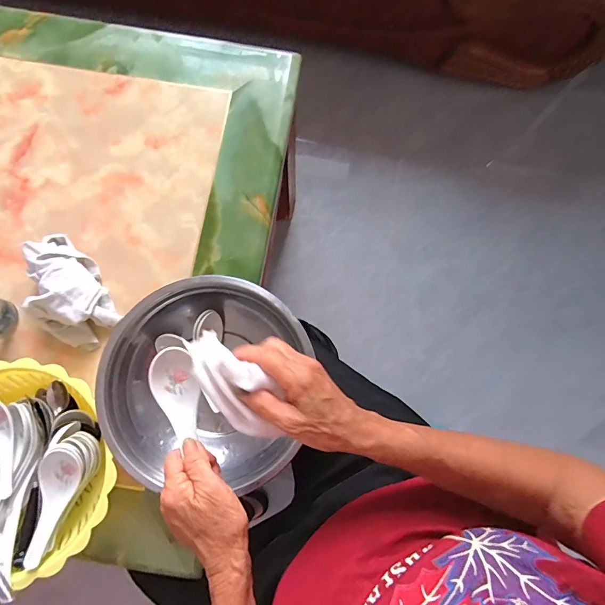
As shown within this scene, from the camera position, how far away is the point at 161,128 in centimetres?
59.8

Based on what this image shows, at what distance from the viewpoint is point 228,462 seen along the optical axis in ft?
1.616

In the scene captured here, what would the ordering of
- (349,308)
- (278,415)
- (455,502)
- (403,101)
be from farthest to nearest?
(403,101) > (349,308) > (455,502) > (278,415)

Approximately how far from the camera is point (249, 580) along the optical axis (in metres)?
0.314

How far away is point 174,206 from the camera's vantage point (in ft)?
1.887

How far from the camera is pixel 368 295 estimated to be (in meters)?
0.970

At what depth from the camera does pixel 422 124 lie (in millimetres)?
1124

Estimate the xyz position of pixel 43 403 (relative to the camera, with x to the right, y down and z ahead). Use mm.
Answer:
(-332, 129, 496)

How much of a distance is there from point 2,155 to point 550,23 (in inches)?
49.47

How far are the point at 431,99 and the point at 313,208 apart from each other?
44.4cm

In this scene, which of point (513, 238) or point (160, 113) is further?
point (513, 238)

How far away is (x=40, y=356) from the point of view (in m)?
0.533

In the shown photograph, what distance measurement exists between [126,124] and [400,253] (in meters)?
0.680

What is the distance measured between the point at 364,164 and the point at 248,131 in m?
0.636

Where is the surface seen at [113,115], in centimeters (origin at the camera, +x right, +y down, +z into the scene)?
(-29.2, -28.8, 59.8)

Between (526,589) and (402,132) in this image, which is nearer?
(526,589)

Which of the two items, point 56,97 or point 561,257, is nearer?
point 56,97

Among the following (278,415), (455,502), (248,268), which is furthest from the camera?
(248,268)

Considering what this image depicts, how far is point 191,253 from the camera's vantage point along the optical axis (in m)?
0.567

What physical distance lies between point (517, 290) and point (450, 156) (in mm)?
497

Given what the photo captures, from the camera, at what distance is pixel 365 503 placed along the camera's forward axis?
1.198ft

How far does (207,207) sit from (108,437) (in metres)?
0.336

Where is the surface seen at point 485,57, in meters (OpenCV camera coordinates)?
(0.569, -0.759, 1.200)
